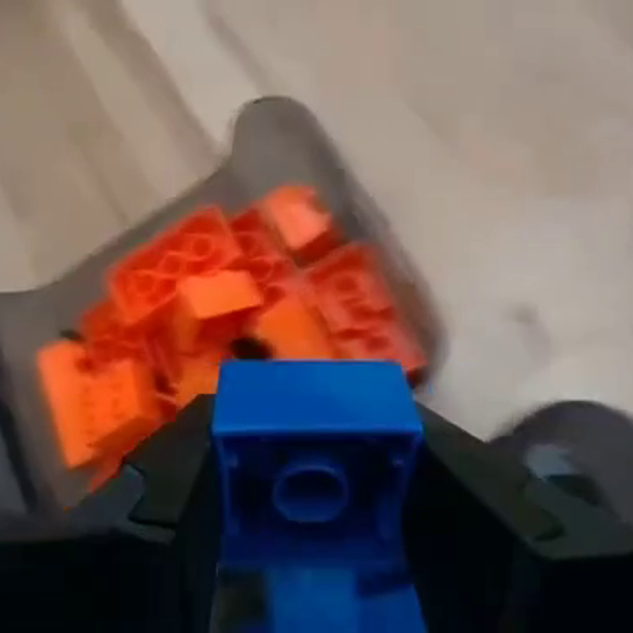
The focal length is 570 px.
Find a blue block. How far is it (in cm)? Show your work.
Location: (317, 422)
Edge pixels: (315, 362), (320, 561)
Span in pixels = √((320 − 315)² + (561 − 362)²) = 199 px
Physical span ≈ 3.1 cm
Distance = focal length × physical span ÷ span in pixels = 570 × 3.1 ÷ 199 = 8.9 cm
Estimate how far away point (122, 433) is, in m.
0.253
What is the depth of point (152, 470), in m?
0.073
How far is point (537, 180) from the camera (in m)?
0.267
